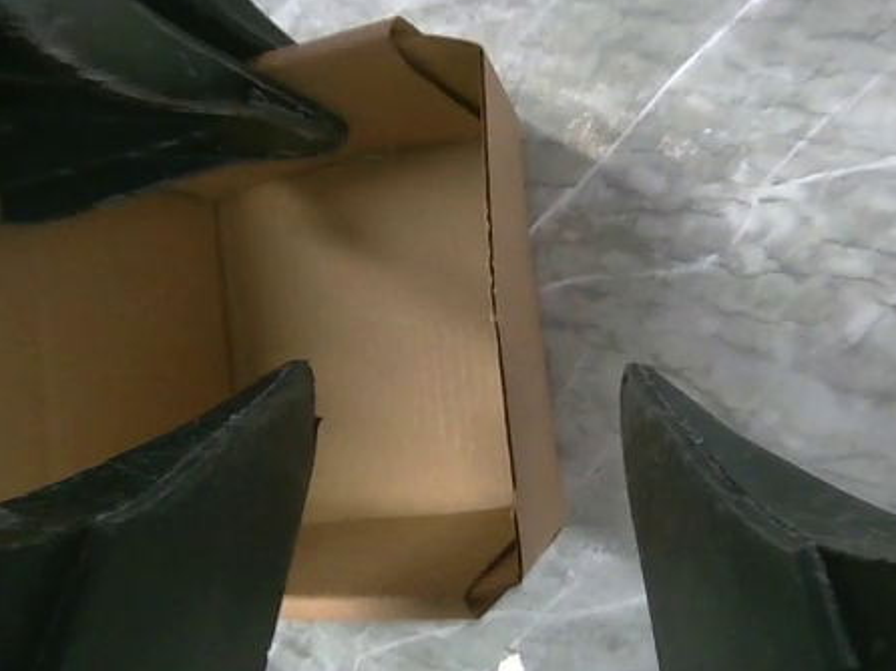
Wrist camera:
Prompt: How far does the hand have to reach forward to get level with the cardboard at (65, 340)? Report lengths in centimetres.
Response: Roughly 2.7 cm ahead of the tips.

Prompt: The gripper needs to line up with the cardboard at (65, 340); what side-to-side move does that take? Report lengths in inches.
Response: Just about 3.8 in to the left.

